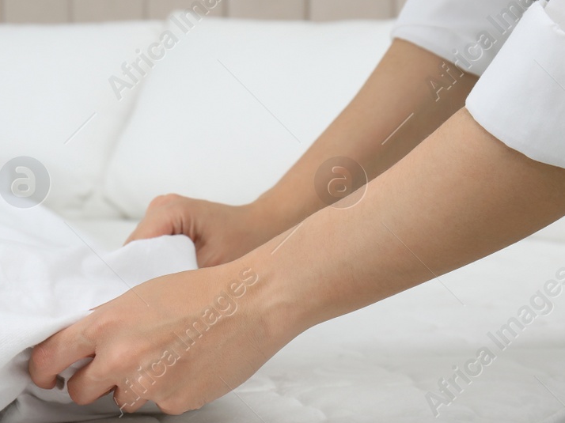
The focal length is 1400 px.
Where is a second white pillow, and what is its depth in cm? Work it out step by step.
Pixel: (233, 105)
Edge pixels: (104, 181), (388, 22)
Size in the image = √((388 − 104)² + (181 − 22)²) = 325 px
Physical size ≈ 47.9 cm
Distance from the camera = focal length × physical size / size in the image = 1400 × 47.9 / 325 = 206.3 cm
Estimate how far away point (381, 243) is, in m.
1.021
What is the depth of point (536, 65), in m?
0.984
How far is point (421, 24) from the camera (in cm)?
139.3
